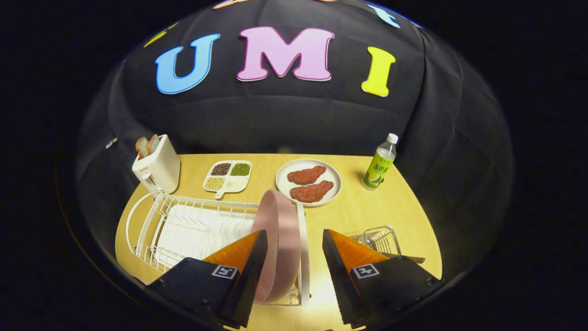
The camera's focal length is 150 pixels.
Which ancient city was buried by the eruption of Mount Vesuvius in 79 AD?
Pompeii was buried by the eruption of Mount Vesuvius in 79 AD.

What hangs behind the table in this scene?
A dark cloth with large colorful letters on it hangs behind the table.

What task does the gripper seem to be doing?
It seems to be handling a pink dish at the dish rack.

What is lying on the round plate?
Two reddish-brown pieces that look like meat are lying on the plate.

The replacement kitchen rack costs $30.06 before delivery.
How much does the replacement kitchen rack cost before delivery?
It costs $30.06 before delivery.

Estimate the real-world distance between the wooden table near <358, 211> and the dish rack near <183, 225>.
49cm

